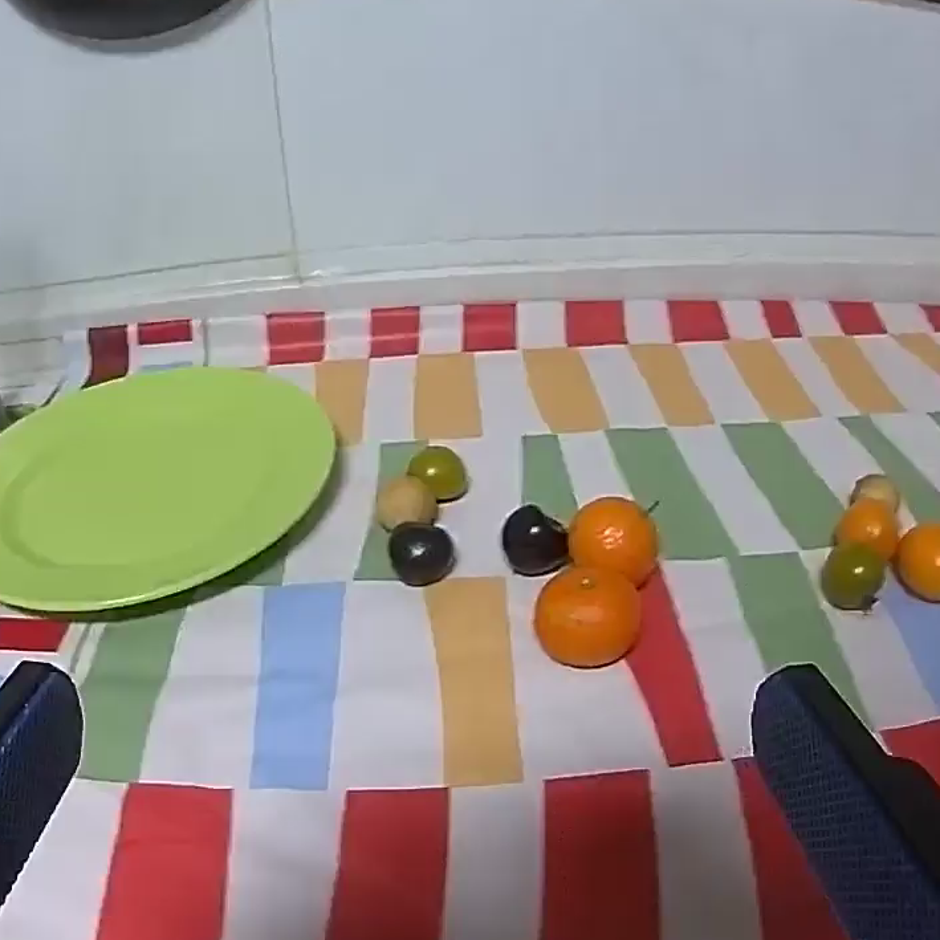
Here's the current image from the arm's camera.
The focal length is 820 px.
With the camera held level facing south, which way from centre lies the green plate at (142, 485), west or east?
east

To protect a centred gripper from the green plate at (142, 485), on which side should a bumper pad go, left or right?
left

